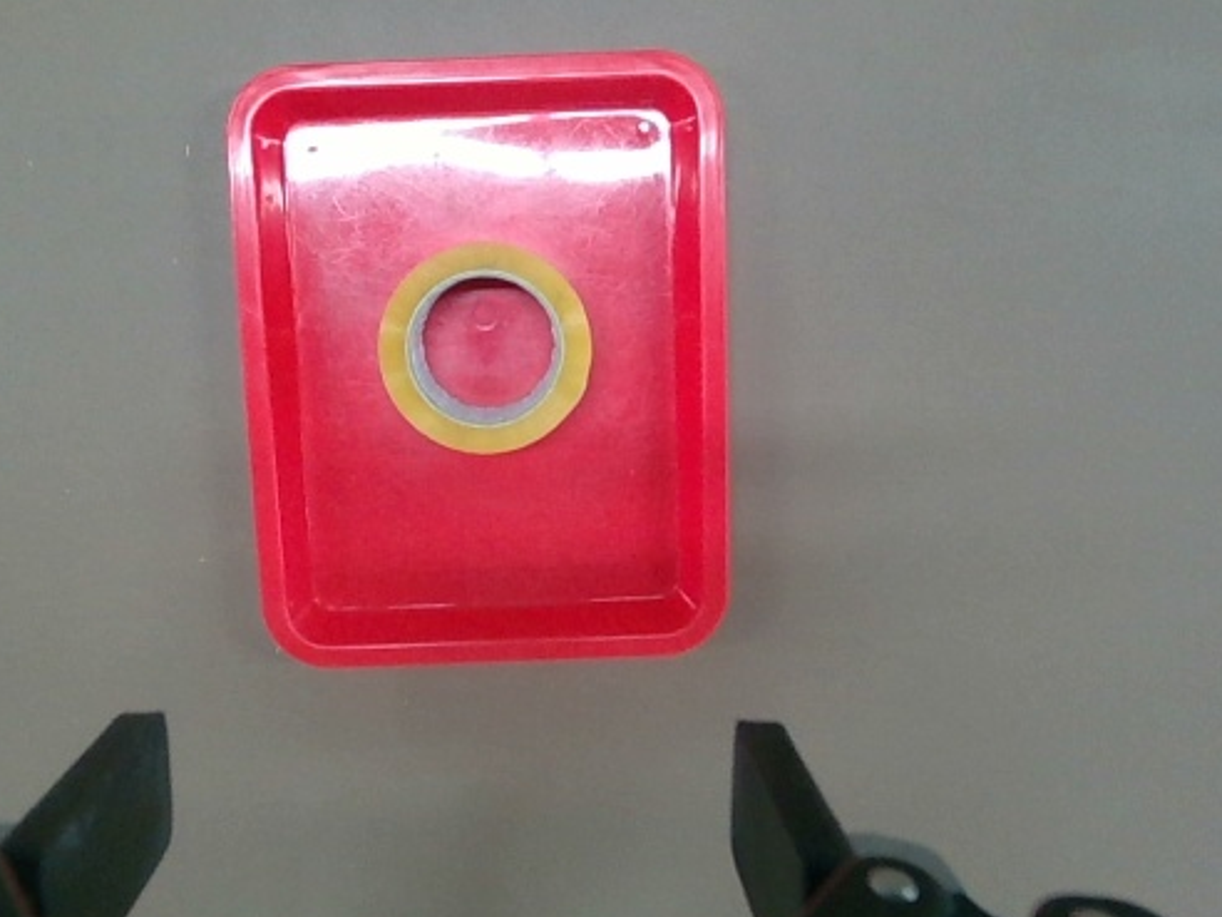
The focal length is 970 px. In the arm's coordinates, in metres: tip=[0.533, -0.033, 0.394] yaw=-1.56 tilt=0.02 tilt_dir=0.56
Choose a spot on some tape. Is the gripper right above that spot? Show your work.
Tape: pixel (475, 428)
Where the gripper would land: (503, 441)
Offset right in the image ≈ -0.014 m
Offset up in the image ≈ 0.007 m
Image right, in the arm's axes = (cos(yaw), sin(yaw)) = (cos(-1.56), sin(-1.56)) = (0.011, -1.000)
Image up, in the arm's axes = (-sin(yaw), cos(yaw)) = (1.000, 0.011)
Move = offset right × image right + offset up × image up = -0.014 × (0.011, -1.000) + 0.007 × (1.000, 0.011) = (0.007, 0.014) m
New position = tip + move = (0.533, -0.033) + (0.007, 0.014) = (0.540, -0.019) m
Length of the move = √(0.007² + 0.014²) = 0.016 m
Lined up (within 0.02 m)? 0.016 < 0.02, so yes
